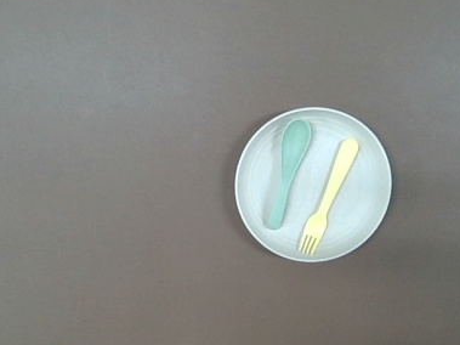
If the camera pans right, will the plate seen at (368, 201) drift toward the middle of the frame? Answer: yes
Is a rightward sweep from the image centre the one that risks meeting the plate seen at (368, 201)? Answer: yes
